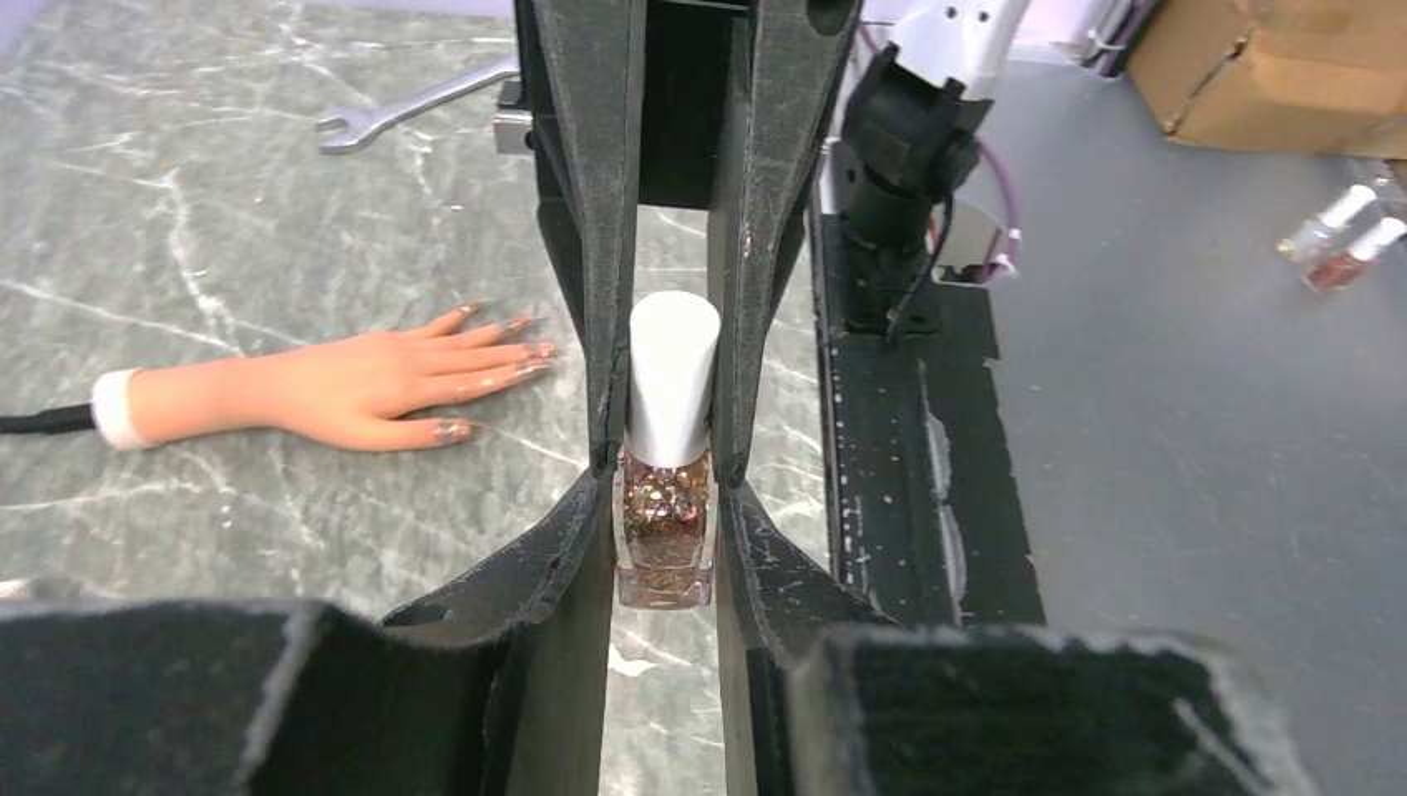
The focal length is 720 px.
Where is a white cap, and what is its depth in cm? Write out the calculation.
Position in the image: (676, 322)
Endpoints: (669, 467), (676, 291)
Apparent span = √((676 - 669)² + (467 - 291)²) = 176 px
True span ≈ 3.1 cm
Depth = focal length × true span / apparent span = 720 × 3.1 / 176 = 12.7 cm
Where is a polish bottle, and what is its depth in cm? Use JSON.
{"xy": [1306, 241], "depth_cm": 57.3}
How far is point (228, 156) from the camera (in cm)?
57.5
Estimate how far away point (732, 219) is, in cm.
12.1
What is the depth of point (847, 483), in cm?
46.0
